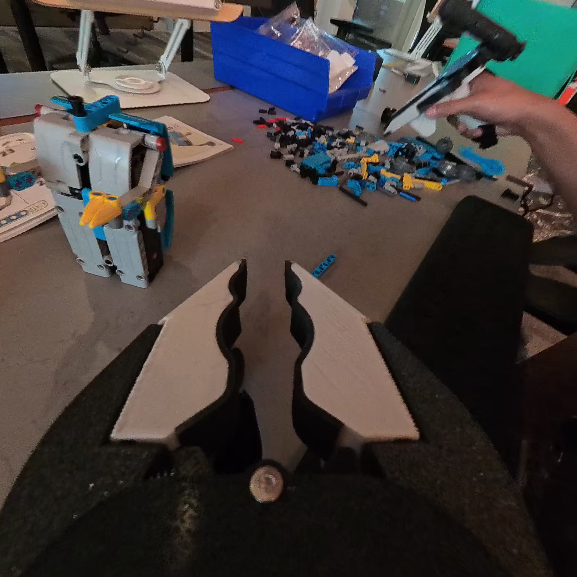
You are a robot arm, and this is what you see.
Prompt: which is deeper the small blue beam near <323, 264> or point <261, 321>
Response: The small blue beam near <323, 264>.

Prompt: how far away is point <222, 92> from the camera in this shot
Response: 59.4 cm.

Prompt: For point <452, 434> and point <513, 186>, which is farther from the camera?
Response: Point <513, 186>.

